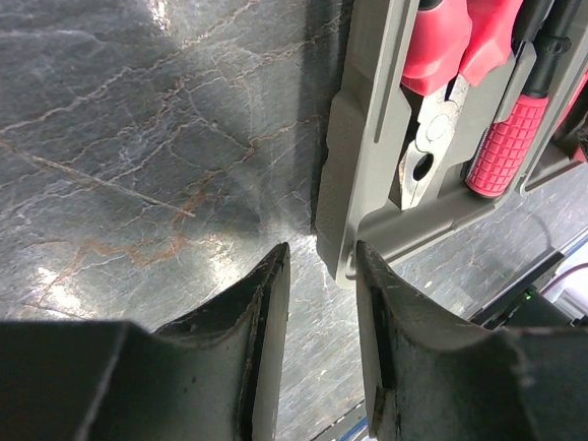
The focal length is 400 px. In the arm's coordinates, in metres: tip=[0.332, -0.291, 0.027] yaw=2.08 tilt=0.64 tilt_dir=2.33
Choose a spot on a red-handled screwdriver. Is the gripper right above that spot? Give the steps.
Red-handled screwdriver: at (505, 141)
Going straight down, the gripper lands at: (321, 250)
Error right in the picture ≈ 0.098 m
Error up in the picture ≈ 0.014 m
Picture right, in the arm's axes = (cos(yaw), sin(yaw)) = (cos(2.08), sin(2.08)) = (-0.487, 0.873)
Picture up, in the arm's axes = (-sin(yaw), cos(yaw)) = (-0.873, -0.487)
Move = error right × picture right + error up × picture up = 0.098 × (-0.487, 0.873) + 0.014 × (-0.873, -0.487) = (-0.060, 0.079) m
Target = tip + move = (0.332, -0.291) + (-0.060, 0.079) = (0.272, -0.212) m
Distance to move = √((-0.060)² + 0.079²) = 0.099 m
Lined up (within 0.02 m)? 0.099 ≥ 0.02, so no
